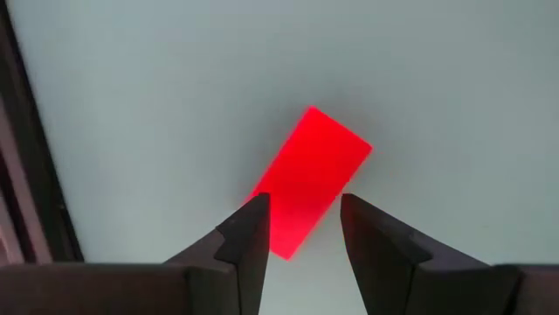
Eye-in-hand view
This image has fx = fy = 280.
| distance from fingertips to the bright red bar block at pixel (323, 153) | 0.9 in |
